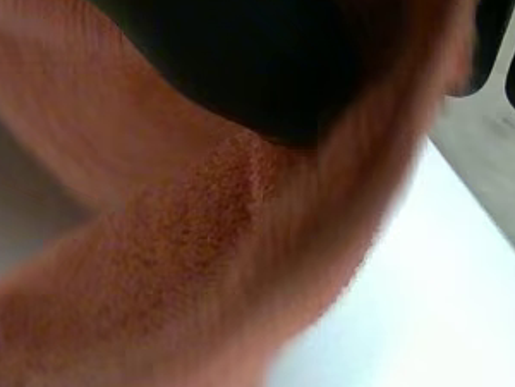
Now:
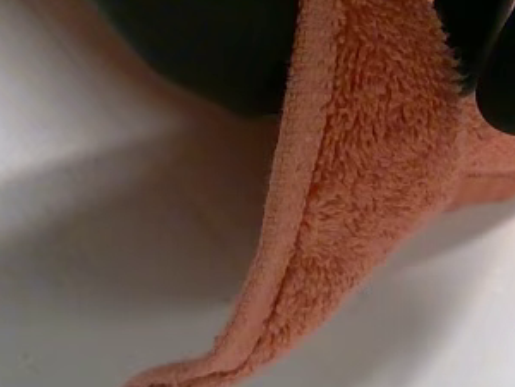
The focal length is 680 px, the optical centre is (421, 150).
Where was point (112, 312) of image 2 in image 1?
out of view
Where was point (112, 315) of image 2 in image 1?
out of view
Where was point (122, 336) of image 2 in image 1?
out of view
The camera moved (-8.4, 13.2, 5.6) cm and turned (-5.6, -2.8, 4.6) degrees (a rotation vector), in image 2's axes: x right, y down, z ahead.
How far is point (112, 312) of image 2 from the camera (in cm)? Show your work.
Same point in image 1: out of view, so can't triangulate
Depth by eye ≈ 14.5 cm
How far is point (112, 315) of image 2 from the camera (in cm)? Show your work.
Same point in image 1: out of view, so can't triangulate
Depth by eye ≈ 14.4 cm
